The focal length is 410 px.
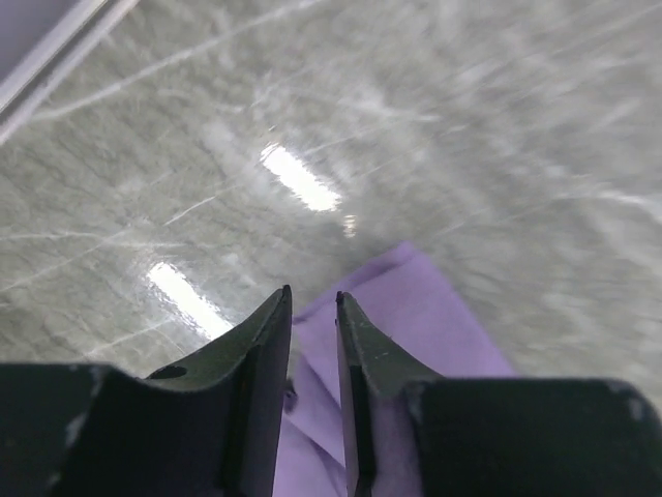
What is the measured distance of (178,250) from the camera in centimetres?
22.1

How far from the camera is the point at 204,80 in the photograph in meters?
0.217

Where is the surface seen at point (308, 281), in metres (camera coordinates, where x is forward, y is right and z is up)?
(0.224, -0.011, -0.016)

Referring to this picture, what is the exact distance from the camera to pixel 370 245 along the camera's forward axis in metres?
0.224

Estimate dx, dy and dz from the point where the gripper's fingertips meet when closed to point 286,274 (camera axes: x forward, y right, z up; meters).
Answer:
(0.074, -0.018, 0.005)

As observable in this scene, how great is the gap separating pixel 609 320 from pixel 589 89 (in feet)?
0.430

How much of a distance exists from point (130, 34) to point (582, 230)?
0.271 meters

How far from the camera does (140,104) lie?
0.710 feet

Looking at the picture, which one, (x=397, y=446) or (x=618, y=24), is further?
(x=618, y=24)

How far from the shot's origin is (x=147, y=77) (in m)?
0.216

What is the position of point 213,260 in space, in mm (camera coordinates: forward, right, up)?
(222, -64, -5)

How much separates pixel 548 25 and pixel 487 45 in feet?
0.117

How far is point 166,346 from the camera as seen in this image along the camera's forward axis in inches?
8.82

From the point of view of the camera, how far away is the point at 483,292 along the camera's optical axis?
0.227 metres

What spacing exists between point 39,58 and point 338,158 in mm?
169

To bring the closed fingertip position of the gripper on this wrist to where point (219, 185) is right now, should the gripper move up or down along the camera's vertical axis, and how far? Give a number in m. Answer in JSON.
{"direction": "up", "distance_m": 0.053}

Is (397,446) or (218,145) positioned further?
(218,145)

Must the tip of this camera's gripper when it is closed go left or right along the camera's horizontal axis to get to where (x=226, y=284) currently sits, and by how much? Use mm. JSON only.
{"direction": "left", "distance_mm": 51}

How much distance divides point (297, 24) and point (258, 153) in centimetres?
7.3

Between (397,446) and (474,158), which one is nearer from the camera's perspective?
(397,446)

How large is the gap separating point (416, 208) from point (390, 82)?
70mm

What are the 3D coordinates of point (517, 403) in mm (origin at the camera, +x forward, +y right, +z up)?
(33, 15, -12)

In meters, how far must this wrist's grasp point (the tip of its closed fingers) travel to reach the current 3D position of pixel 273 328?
0.045

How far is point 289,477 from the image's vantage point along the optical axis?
22.4 centimetres

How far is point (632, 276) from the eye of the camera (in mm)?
229
